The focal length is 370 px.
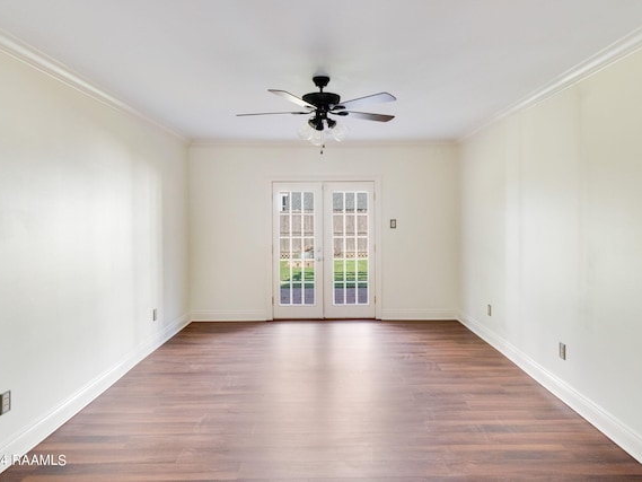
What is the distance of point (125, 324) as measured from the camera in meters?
3.51

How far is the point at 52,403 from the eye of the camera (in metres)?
2.54

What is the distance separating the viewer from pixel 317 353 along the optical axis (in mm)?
3898

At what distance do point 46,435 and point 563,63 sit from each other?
4.28 m

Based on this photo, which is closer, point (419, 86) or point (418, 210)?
point (419, 86)

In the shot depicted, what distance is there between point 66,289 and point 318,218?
127 inches

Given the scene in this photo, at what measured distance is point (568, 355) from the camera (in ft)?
9.26

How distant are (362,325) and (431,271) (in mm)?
1259

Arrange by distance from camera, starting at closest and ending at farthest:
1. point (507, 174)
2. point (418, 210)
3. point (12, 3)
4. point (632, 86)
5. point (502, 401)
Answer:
point (12, 3) → point (632, 86) → point (502, 401) → point (507, 174) → point (418, 210)

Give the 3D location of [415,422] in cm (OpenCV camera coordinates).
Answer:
(65, 125, 254)

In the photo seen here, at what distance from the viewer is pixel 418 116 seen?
3.88m

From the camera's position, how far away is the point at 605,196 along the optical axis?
242 centimetres

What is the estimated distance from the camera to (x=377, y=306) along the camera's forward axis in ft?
17.3

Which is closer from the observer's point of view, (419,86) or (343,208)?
(419,86)

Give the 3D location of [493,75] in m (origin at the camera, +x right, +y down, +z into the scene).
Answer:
(1.30, -1.25, 2.76)

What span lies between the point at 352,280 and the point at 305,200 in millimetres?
1338

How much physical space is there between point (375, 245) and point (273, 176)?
5.67 feet

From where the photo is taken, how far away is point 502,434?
2.40 meters

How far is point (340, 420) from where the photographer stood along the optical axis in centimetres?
258

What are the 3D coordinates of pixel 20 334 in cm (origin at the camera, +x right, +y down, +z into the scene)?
(-182, 57, 228)

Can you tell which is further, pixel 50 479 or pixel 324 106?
pixel 324 106

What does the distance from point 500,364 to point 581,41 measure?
9.10 ft

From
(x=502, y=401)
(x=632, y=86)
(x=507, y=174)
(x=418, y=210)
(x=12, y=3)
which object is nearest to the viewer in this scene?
(x=12, y=3)
